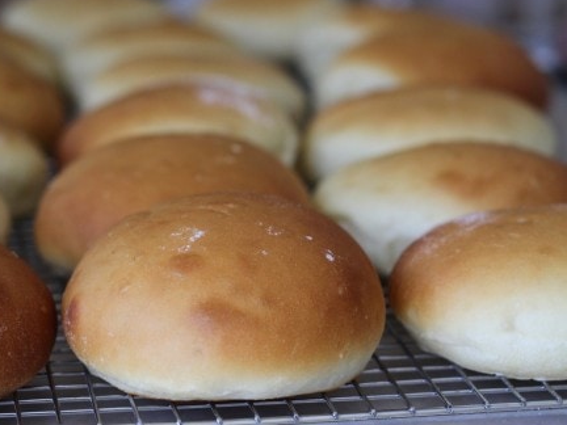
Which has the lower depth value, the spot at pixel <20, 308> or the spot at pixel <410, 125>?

Closer: the spot at pixel <20, 308>

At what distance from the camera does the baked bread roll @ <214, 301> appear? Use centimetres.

55.7 cm, roughly.

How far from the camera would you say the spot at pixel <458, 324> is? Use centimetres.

Roughly 58.5 cm.

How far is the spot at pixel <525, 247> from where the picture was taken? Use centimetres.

59.3 cm or so.

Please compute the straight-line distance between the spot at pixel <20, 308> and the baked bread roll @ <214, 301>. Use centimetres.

Around 6.5 cm, point to point.

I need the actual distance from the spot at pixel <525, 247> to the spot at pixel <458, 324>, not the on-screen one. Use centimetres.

Approximately 3.5 cm.

